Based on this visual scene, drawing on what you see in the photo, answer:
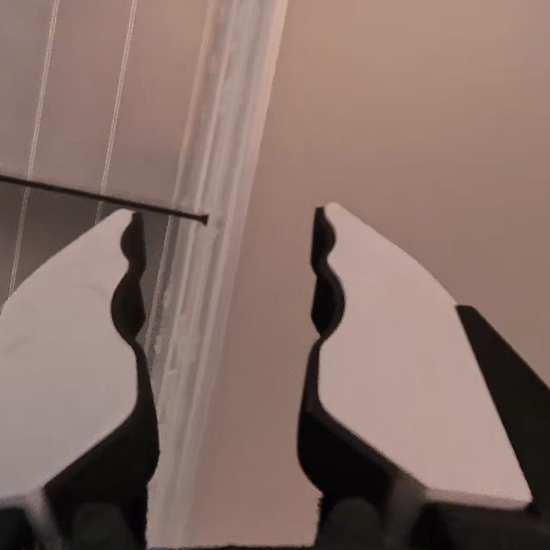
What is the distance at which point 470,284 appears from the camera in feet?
0.928

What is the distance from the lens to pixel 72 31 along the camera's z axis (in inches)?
8.44

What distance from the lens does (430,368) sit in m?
0.084

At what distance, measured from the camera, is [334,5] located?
239 millimetres

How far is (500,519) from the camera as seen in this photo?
6.5 cm

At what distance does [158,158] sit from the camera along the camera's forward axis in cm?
23.5
